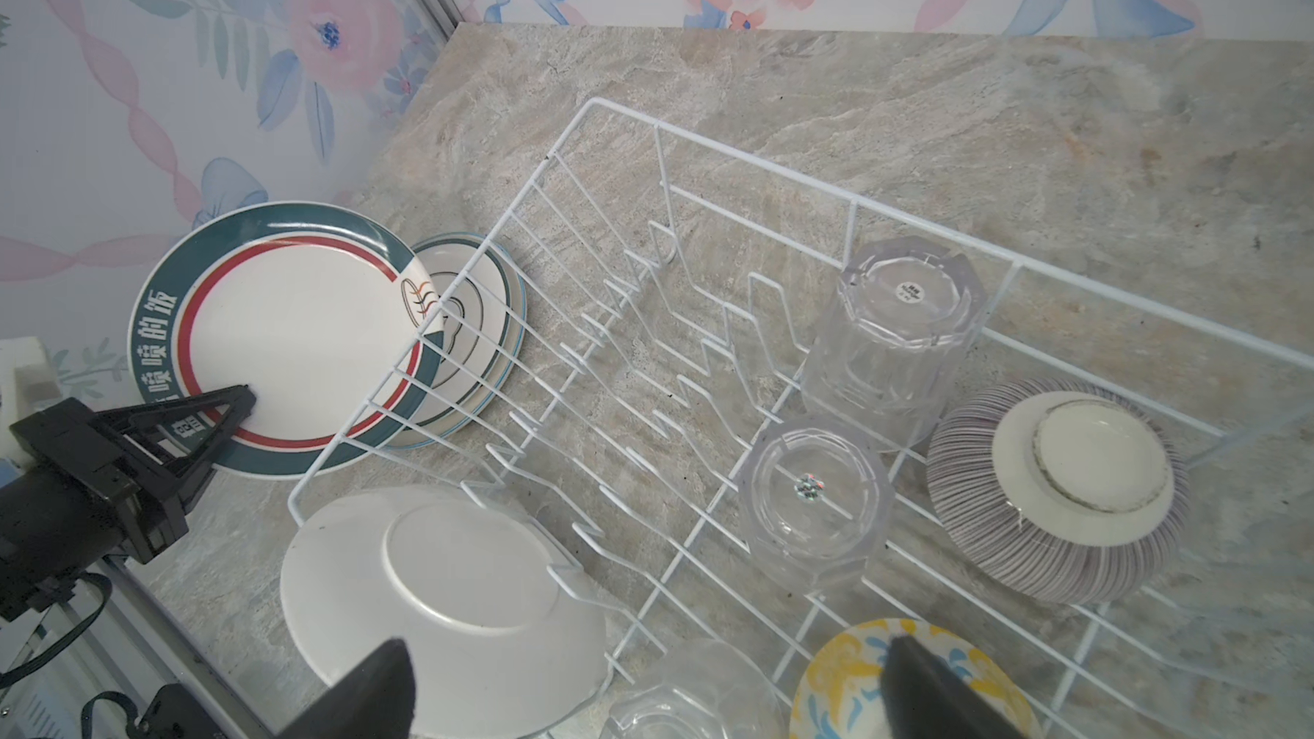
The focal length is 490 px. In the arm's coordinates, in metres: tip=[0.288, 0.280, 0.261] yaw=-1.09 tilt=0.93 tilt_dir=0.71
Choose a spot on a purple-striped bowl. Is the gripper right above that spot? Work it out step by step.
Purple-striped bowl: pixel (1050, 493)
Going straight down, the gripper lands at: (755, 638)
Offset right in the image ≈ 0.146 m
Offset up in the image ≈ 0.058 m
Image right, in the arm's axes = (cos(yaw), sin(yaw)) = (cos(-1.09), sin(-1.09)) = (0.462, -0.887)
Image up, in the arm's axes = (-sin(yaw), cos(yaw)) = (0.887, 0.462)
Move = offset right · image right + offset up · image up = 0.146 · (0.462, -0.887) + 0.058 · (0.887, 0.462) = (0.119, -0.103) m
New position = tip + move = (0.288, 0.280) + (0.119, -0.103) = (0.407, 0.177) m
Length of the move = √(0.119² + (-0.103)²) = 0.157 m
Lined up (within 0.02 m)? 0.157 ≥ 0.02, so no
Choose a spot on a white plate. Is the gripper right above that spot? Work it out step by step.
White plate: pixel (455, 601)
Going straight down, the gripper lands at: (755, 638)
Offset right in the image ≈ -0.133 m
Offset up in the image ≈ 0.017 m
Image right, in the arm's axes = (cos(yaw), sin(yaw)) = (cos(-1.09), sin(-1.09)) = (0.462, -0.887)
Image up, in the arm's axes = (-sin(yaw), cos(yaw)) = (0.887, 0.462)
Move = offset right · image right + offset up · image up = -0.133 · (0.462, -0.887) + 0.017 · (0.887, 0.462) = (-0.046, 0.126) m
New position = tip + move = (0.288, 0.280) + (-0.046, 0.126) = (0.242, 0.406) m
Length of the move = √((-0.046)² + 0.126²) = 0.134 m
Lined up (within 0.02 m)? 0.134 ≥ 0.02, so no
